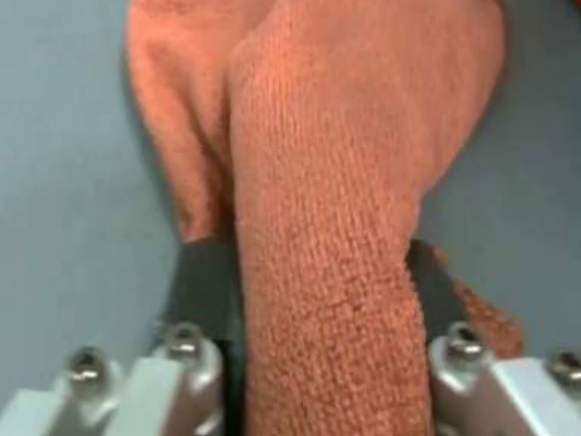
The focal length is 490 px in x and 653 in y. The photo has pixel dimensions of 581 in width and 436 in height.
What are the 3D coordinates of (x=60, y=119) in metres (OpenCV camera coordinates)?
(-0.078, -0.025, 0.161)

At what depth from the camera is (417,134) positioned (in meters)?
0.126

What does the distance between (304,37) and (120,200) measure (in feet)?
0.211

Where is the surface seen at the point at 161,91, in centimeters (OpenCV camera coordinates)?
(-4.0, -2.9, 14.8)

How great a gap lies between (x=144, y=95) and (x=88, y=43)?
5.5cm

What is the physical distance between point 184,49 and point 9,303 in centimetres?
7.4

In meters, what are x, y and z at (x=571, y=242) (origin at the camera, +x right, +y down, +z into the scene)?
(0.082, 0.005, 0.150)

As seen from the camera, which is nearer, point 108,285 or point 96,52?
point 108,285

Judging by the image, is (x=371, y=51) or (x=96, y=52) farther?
(x=96, y=52)

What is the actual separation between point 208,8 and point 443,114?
0.079 metres

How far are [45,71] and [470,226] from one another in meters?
0.152

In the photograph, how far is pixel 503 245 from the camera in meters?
0.149

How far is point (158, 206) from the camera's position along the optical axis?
5.50 inches

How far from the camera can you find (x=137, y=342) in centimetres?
11.9

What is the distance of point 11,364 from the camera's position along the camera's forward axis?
0.114m

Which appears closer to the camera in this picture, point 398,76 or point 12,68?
point 398,76

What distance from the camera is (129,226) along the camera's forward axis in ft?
0.451

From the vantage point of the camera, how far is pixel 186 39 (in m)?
0.153

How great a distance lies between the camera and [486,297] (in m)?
0.139

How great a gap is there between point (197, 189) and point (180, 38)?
0.139ft

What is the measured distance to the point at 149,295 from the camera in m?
0.126
